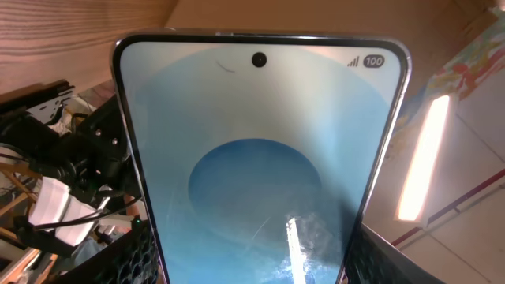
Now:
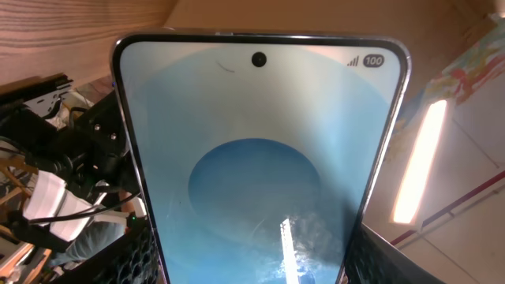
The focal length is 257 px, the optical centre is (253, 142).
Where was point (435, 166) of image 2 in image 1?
[440, 161]
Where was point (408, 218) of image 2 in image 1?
[413, 215]
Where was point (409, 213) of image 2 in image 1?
[414, 210]
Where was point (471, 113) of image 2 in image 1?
[475, 108]
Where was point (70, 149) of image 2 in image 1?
[73, 154]
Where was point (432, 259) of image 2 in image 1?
[438, 255]
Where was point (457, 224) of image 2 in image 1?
[463, 220]
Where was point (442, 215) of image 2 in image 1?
[447, 212]
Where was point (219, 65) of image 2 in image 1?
moved
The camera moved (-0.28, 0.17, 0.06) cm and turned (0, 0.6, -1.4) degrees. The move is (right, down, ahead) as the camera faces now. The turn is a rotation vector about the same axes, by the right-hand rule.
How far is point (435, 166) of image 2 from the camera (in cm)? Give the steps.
Match in image 1: (440, 161)
Lens distortion: small
Corrected for the turn = (440, 161) rotated by (0, -0.6, 1.4) degrees = (435, 165)
Shift in y = 165 - 166 = -1 px, too small to triangulate
Depth ≈ 245.1 cm
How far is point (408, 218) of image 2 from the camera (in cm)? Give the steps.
Match in image 1: (413, 215)
Lens distortion: small
Corrected for the turn = (413, 215) rotated by (0, -0.6, 1.4) degrees = (407, 218)
Shift in x = 407 - 408 = -1 px, too small to triangulate
Depth ≈ 243.3 cm
